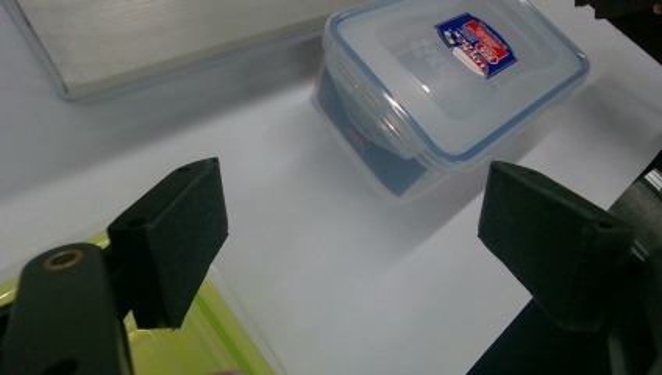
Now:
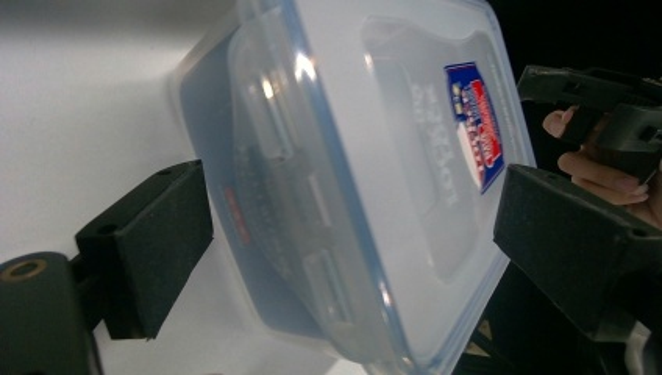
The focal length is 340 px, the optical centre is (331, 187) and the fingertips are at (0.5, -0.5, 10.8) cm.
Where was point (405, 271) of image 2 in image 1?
[424, 115]
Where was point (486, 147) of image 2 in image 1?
[487, 54]
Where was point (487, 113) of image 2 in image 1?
[487, 35]
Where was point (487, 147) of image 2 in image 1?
[489, 53]
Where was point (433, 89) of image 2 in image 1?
[426, 39]
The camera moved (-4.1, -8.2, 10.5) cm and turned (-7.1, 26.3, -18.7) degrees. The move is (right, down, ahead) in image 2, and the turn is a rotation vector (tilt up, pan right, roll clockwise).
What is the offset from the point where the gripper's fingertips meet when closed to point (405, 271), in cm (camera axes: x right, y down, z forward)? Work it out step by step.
Same point in image 1: (424, 115)
Lens distortion: small
Without the rotation = (424, 115) rotated by (7.1, -26.3, 18.7) degrees = (293, 81)
Shift in y = 81 - 271 = -190 px
Pixels from centre = 81 - 187 = -106 px
Depth = (focal length * move down - pixels from centre * move ahead) / shift = (340 * (-8.2) - (-106) * 10.5) / (-190) = (-2788 - (-1113)) / (-190) = -1675 / (-190) = 8.8 cm
Right of the camera = (x - centre x) * depth / focal length = (405 - 331) * 8.8 / 340 = 1.9 cm
Down from the camera = (y - centre y) * depth / focal length = (271 - 187) * 8.8 / 340 = 2.2 cm
Offset = (right, down, depth) - fingertips = (1.9, 2.2, 8.8) - (0.5, -0.5, 10.8) = (1.4, 2.7, -2.0) cm
Between the fingers? no
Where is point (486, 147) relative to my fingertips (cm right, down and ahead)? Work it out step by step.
Same point in image 1: (487, 54)
Lens distortion: small
Without the rotation = (487, 54) rotated by (7.1, -26.3, 18.7) degrees = (364, 52)
Shift in x = 364 - 486 = -122 px
Pixels from centre = 364 - 331 = 33 px
Depth = (focal length * move right - pixels from centre * move ahead) / shift = (340 * (-4.1) - 33 * 10.5) / (-122) = (-1394 - 346.5) / (-122) = -1740.5 / (-122) = 14.3 cm
Right of the camera = (x - centre x) * depth / focal length = (486 - 331) * 14.3 / 340 = 6.5 cm
Down from the camera = (y - centre y) * depth / focal length = (147 - 187) * 14.3 / 340 = -1.7 cm
Offset = (right, down, depth) - fingertips = (6.5, -1.7, 14.3) - (0.5, -0.5, 10.8) = (6.0, -1.2, 3.5) cm
Between the fingers? no
